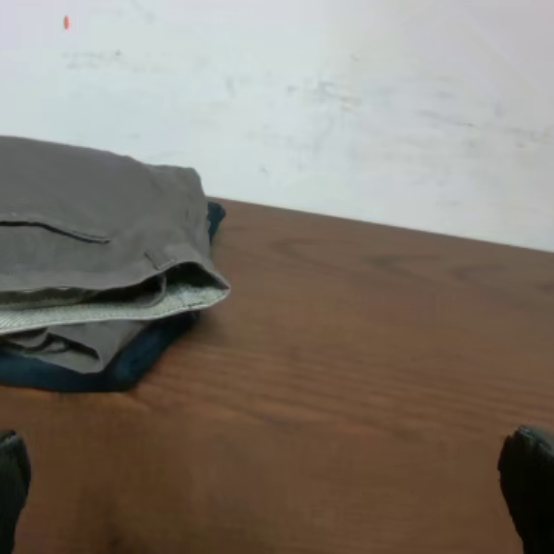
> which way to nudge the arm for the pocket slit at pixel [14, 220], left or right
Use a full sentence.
Relative to the end effector, the pocket slit at pixel [14, 220] falls on the left.
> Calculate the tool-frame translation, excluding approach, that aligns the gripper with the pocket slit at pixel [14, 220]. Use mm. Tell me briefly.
Move 171 mm left and 41 mm down.
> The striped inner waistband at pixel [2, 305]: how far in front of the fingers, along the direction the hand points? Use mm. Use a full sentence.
The approach-axis offset between the TCP and the striped inner waistband at pixel [2, 305] is 162 mm.
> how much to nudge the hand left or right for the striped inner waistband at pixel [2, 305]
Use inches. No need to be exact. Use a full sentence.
To line the gripper up with the striped inner waistband at pixel [2, 305], it needs to move 6 in left.
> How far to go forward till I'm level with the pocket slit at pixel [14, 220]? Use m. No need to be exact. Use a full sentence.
In the pointing direction, the distance still to close between the jaws and the pocket slit at pixel [14, 220] is 0.25 m.
